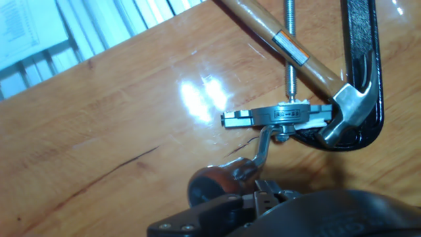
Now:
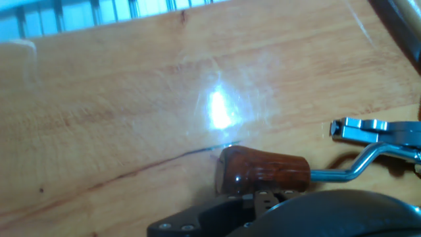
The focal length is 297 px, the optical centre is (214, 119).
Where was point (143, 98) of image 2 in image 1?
[77, 133]
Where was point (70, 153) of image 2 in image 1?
[33, 187]
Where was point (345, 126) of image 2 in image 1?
[225, 118]
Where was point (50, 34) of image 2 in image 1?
out of view
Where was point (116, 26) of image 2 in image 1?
[42, 85]
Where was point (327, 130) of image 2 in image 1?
[220, 122]
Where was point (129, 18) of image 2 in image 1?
[51, 76]
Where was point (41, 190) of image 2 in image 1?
[19, 219]
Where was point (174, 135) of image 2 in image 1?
[107, 155]
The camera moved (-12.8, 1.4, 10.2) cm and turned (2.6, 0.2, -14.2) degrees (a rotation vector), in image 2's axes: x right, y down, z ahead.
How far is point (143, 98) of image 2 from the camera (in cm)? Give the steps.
In image 1: (77, 133)
Lens distortion: small
Corrected for the turn = (77, 133) rotated by (-2.6, -0.2, 14.2) degrees = (75, 112)
Parallax in x = 75 - 143 = -68 px
Pixels from centre = 75 - 214 = -139 px
Depth = (focal length · move right - pixels from centre · move ahead) / parallax = (297 · (-12.8) - (-139) · 10.2) / (-68) = (-3801.6 - (-1417.8)) / (-68) = -2383.8 / (-68) = 35.1 cm
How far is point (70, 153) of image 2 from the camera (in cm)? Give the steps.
In image 1: (33, 187)
Lens distortion: small
Corrected for the turn = (33, 187) rotated by (-2.6, -0.2, 14.2) degrees = (17, 154)
Parallax in x = 17 - 70 = -53 px
Pixels from centre = 17 - 214 = -197 px
Depth = (focal length · move right - pixels from centre · move ahead) / parallax = (297 · (-12.8) - (-197) · 10.2) / (-53) = (-3801.6 - (-2009.4)) / (-53) = -1792.2 / (-53) = 33.8 cm
